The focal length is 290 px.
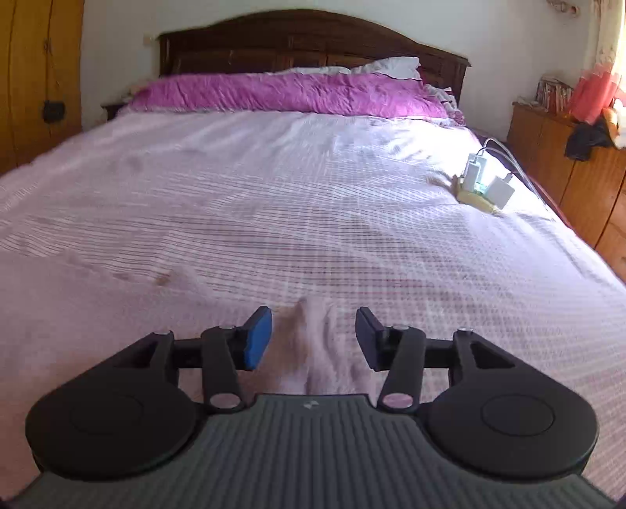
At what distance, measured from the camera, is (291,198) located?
0.42 meters

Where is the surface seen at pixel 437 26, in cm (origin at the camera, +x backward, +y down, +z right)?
(-144.3, -149.2, 84.7)

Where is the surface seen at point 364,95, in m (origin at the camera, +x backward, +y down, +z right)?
(-1.281, -0.728, 0.252)

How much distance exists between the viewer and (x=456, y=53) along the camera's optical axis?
1535 mm

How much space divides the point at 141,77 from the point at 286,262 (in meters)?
2.32

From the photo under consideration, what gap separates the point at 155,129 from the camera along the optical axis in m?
0.85

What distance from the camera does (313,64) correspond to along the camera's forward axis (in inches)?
62.61

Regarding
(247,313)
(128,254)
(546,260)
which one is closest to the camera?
(247,313)

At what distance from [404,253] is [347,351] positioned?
15.2cm

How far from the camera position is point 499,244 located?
14.73 inches

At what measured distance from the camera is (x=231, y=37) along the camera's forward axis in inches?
60.05

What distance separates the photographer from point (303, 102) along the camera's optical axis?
3.990 ft

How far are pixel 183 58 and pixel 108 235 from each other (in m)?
1.92

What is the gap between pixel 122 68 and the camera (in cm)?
163.4

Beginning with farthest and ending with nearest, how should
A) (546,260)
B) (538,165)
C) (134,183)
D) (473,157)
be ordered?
(538,165), (473,157), (134,183), (546,260)

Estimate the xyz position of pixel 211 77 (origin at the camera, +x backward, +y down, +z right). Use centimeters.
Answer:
(-120.6, -81.9, -49.7)

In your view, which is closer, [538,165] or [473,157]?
[473,157]

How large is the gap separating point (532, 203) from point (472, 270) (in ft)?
1.60

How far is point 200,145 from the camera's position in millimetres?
662

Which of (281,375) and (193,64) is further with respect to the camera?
(193,64)

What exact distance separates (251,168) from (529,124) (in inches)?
79.91

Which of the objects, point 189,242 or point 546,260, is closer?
point 189,242

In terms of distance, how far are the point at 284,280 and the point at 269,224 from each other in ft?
0.32
